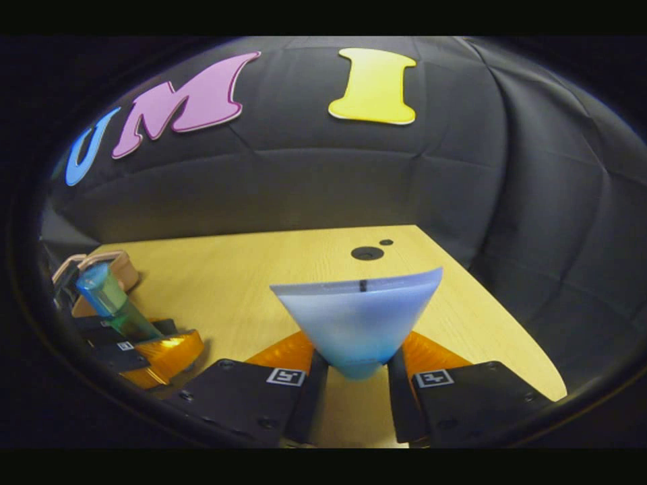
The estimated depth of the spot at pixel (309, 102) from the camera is 30.1 cm.
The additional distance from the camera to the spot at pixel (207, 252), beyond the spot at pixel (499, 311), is 20.1 cm.
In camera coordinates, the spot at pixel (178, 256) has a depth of 37.6 cm.
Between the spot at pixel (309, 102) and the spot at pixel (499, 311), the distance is 47.1 cm.
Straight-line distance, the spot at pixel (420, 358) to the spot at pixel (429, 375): 2.5 cm.
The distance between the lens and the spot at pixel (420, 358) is 8.4 cm.
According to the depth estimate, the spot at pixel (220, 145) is 32.7 cm from the camera.
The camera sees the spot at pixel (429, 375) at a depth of 6.1 cm.
